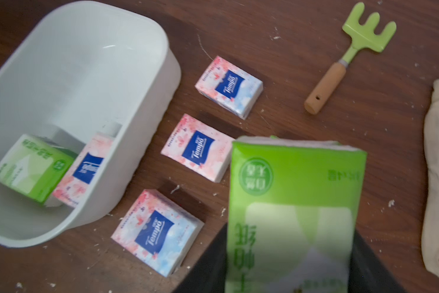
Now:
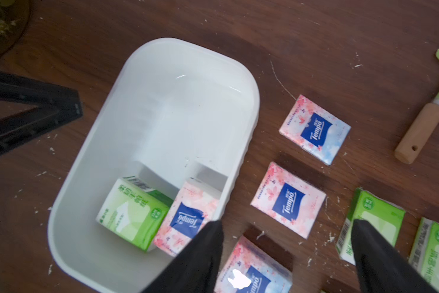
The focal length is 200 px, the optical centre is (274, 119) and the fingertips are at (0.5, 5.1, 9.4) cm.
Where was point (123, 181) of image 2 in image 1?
[29, 136]
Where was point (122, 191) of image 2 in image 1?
[25, 145]
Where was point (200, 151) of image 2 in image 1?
[117, 112]
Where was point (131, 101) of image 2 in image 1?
[48, 62]
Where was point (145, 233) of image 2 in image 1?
[44, 184]
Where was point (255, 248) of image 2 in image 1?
[165, 198]
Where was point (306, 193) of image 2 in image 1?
[216, 139]
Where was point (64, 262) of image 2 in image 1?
out of view
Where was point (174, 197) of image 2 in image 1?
[82, 149]
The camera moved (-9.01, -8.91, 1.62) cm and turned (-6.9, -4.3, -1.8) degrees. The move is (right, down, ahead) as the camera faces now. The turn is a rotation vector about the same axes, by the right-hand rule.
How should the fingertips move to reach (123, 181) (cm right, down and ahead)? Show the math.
Same point in image 1: (29, 136)
Lens distortion: small
With the camera's turn undone = (29, 136) rotated by (6.9, 4.3, 1.8) degrees = (64, 105)
Disparity in y = 105 - 181 = -76 px
Pixels from centre = 105 - 119 = -14 px
Depth = (focal length * move down - pixels from centre * move ahead) / disparity = (200 * (-8.91) - (-14) * 1.62) / (-76) = (-1782 - (-22.68)) / (-76) = -1759.32 / (-76) = 23.1 cm
Right of the camera: about -17.5 cm
Down from the camera: about 6.7 cm
From the fingertips = (right, down, depth) - fingertips = (-17.5, 6.7, 23.1) - (0.5, 5.1, 9.4) = (-18.0, 1.6, 13.7) cm
Between the fingers? no
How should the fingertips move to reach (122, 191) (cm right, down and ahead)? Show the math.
Same point in image 1: (25, 145)
Lens distortion: small
With the camera's turn undone = (25, 145) rotated by (6.9, 4.3, 1.8) degrees = (61, 113)
Disparity in y = 113 - 191 = -78 px
Pixels from centre = 113 - 119 = -6 px
Depth = (focal length * move down - pixels from centre * move ahead) / disparity = (200 * (-8.91) - (-6) * 1.62) / (-78) = (-1782 - (-9.72)) / (-78) = -1772.28 / (-78) = 22.7 cm
Right of the camera: about -17.4 cm
Down from the camera: about 7.6 cm
From the fingertips = (right, down, depth) - fingertips = (-17.4, 7.6, 22.7) - (0.5, 5.1, 9.4) = (-17.9, 2.5, 13.3) cm
Between the fingers? no
